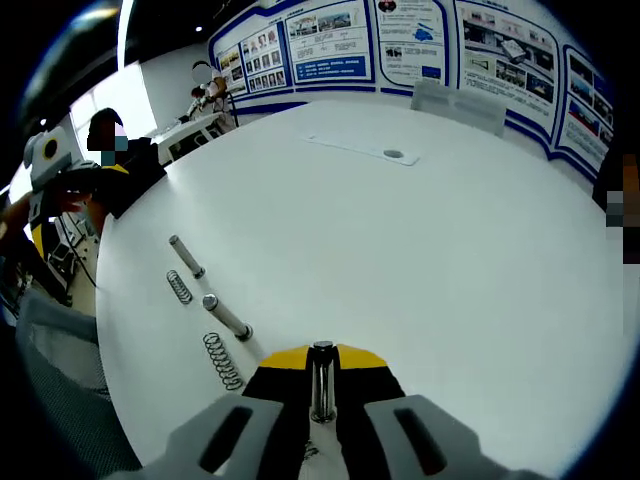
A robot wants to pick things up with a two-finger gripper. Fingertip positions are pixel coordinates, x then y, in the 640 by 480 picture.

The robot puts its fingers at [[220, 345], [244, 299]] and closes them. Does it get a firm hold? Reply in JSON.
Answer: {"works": true}

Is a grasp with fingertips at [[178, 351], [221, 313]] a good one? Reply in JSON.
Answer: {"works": false, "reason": "finger_hits_object"}

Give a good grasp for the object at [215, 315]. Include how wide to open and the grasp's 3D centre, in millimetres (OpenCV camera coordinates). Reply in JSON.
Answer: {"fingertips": [[217, 295], [240, 352]], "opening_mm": 57, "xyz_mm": [-73, 56, 141]}

